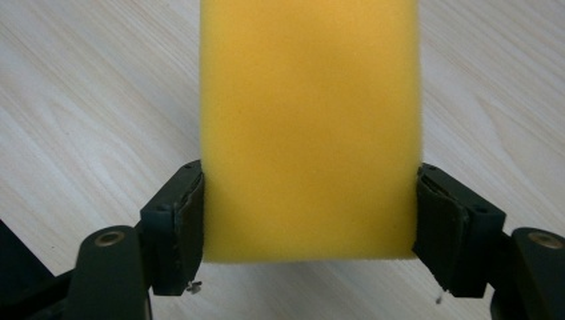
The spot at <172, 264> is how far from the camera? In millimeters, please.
Approximately 69 mm

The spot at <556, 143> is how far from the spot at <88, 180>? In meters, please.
Approximately 0.297 m

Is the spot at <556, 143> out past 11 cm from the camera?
Yes

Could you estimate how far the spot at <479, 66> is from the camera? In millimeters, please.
Approximately 196 mm

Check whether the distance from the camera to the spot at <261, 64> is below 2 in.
No

